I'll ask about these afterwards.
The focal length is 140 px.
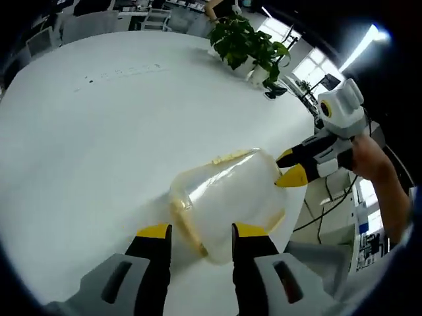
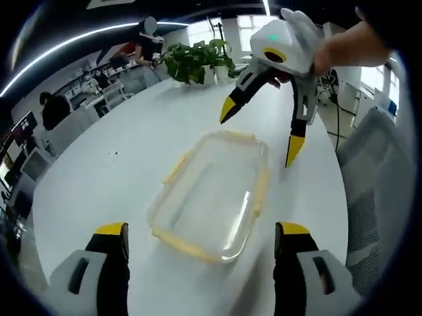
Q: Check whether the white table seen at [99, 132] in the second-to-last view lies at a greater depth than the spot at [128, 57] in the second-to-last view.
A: no
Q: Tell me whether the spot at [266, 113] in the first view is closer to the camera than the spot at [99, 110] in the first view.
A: no
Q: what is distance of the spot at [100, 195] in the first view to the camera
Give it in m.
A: ~0.141 metres
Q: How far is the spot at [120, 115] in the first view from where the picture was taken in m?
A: ~0.209 metres
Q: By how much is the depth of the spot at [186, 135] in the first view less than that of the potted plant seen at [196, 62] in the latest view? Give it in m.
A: 0.294 metres
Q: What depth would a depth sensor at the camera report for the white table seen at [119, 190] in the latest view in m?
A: ~0.249 metres
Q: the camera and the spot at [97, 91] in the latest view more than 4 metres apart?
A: no
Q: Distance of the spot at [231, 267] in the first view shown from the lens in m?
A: ~0.167 metres
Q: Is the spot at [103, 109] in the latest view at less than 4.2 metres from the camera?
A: yes
